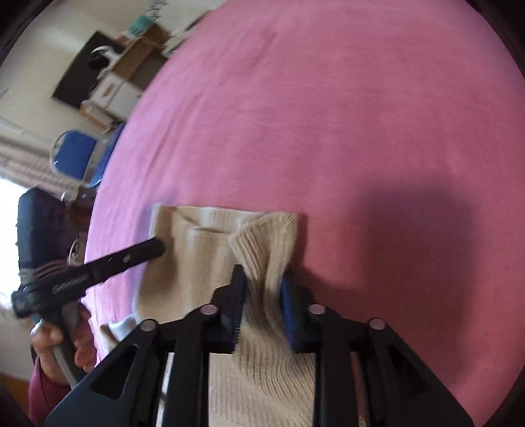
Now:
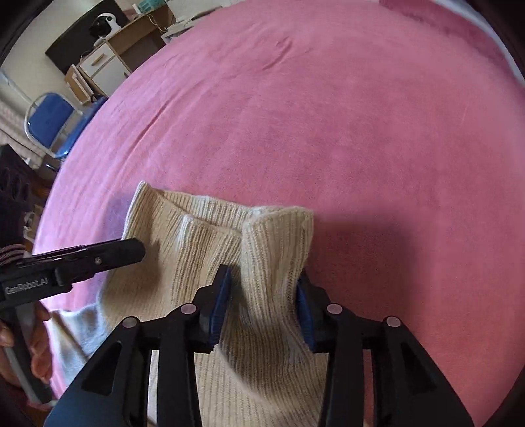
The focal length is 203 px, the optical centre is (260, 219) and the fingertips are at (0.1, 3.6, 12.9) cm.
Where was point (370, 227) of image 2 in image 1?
[365, 214]
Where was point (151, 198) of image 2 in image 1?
[166, 216]
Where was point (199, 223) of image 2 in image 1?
[203, 234]
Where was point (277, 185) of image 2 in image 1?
[271, 184]
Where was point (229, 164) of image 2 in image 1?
[228, 171]
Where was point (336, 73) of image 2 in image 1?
[321, 50]
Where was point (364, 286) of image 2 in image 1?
[361, 282]
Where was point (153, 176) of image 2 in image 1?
[168, 195]
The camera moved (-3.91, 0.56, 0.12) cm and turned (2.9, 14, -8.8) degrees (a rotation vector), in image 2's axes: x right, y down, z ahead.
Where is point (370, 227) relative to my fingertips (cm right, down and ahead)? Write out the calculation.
Same point in image 1: (365, 214)
Lens distortion: significant, but it mostly cancels in the depth
Corrected for the turn = (365, 214) rotated by (-2.9, -14, 8.8) degrees = (307, 235)
Shift in x = 307 - 370 = -63 px
Pixels from centre = 307 - 260 = 47 px
Depth = (focal length · move right - pixels from centre · move ahead) / shift = (203 · (-3.91) - 47 · 0.12) / (-63) = (-793.73 - 5.64) / (-63) = -799.37 / (-63) = 12.7 cm
Right of the camera ≈ 7.7 cm
Down from the camera ≈ 0.5 cm
From the fingertips = (right, down, depth) - fingertips = (7.7, 0.5, 12.7) - (0.1, 3.6, 12.9) = (7.6, -3.1, -0.2) cm
Between the fingers? no
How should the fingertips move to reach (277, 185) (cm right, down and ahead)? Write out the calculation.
Same point in image 1: (271, 184)
Lens distortion: small
Corrected for the turn = (271, 184) rotated by (-2.9, -14, 8.8) degrees = (226, 192)
Shift in x = 226 - 277 = -51 px
Pixels from centre = 226 - 260 = -34 px
Depth = (focal length · move right - pixels from centre · move ahead) / shift = (203 · (-3.91) - (-34) · 0.12) / (-51) = (-793.73 - (-4.08)) / (-51) = -789.65 / (-51) = 15.5 cm
Right of the camera = (x - centre x) · depth / focal length = (277 - 260) · 15.5 / 203 = 1.3 cm
Down from the camera = (y - centre y) · depth / focal length = (185 - 219) · 15.5 / 203 = -2.6 cm
From the fingertips = (right, down, depth) - fingertips = (1.3, -2.6, 15.5) - (0.1, 3.6, 12.9) = (1.2, -6.2, 2.6) cm
Between the fingers? no
